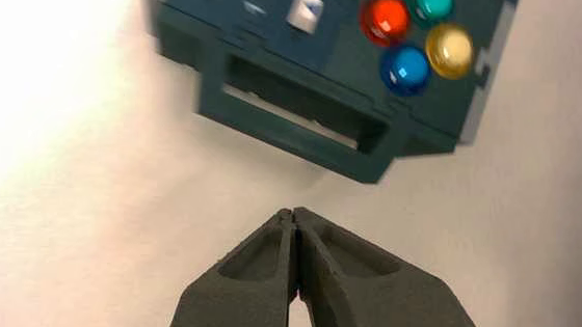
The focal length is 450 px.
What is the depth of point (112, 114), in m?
0.325
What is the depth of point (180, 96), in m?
0.335
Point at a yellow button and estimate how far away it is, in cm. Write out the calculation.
Location: (447, 45)
Endpoints: (449, 24), (449, 78)
Apparent span = 78 - 24 = 54 px
Real span ≈ 3.4 cm
Distance = focal length × real span / apparent span = 450 × 3.4 / 54 = 28.3 cm
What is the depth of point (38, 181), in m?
0.312
